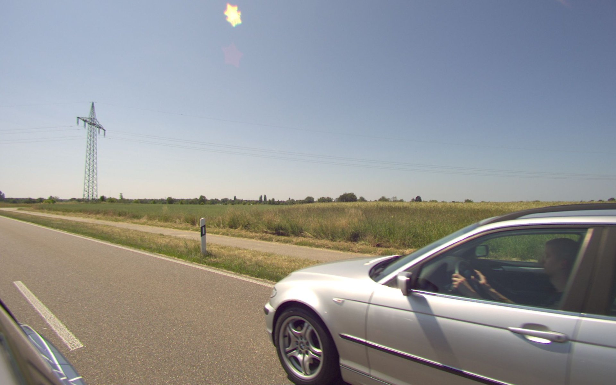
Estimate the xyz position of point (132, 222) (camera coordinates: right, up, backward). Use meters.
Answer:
(-13.68, -2.38, -25.58)

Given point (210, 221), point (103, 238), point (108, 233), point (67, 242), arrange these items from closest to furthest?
point (67, 242) → point (103, 238) → point (108, 233) → point (210, 221)

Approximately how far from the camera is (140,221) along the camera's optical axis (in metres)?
26.2

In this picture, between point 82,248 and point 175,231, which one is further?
point 175,231

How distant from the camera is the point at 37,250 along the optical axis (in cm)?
952

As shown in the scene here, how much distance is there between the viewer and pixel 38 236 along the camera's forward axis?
13498 millimetres

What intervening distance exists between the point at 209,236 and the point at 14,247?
7.38m

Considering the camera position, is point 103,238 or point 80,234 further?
point 80,234

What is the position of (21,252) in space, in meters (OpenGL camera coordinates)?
(-8.19, -1.72, -9.28)

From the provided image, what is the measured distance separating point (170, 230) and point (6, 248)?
31.5ft

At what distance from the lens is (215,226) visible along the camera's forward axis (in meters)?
19.4

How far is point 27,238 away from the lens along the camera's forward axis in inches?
500

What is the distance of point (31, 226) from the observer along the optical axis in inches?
739

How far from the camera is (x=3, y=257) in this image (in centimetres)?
840

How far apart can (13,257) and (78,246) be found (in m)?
1.91

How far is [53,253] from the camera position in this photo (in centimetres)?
898

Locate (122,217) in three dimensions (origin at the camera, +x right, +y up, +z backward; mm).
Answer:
(-17037, -2337, -30155)

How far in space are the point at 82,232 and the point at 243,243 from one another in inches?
293

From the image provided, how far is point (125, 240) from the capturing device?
11.7 meters

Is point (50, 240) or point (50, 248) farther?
point (50, 240)

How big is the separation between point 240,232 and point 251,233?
1.94 ft

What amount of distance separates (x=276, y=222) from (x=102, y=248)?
7385mm

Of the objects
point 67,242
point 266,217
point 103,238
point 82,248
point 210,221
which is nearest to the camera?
point 82,248
